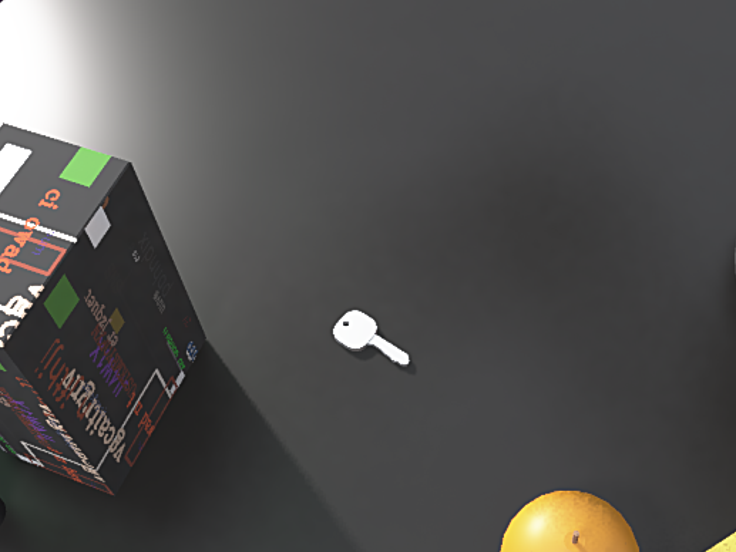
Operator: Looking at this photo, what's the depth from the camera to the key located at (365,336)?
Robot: 59.3 cm.
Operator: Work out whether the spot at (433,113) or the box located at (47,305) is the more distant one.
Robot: The spot at (433,113).
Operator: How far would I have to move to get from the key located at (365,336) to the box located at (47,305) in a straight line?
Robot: 19.5 cm.
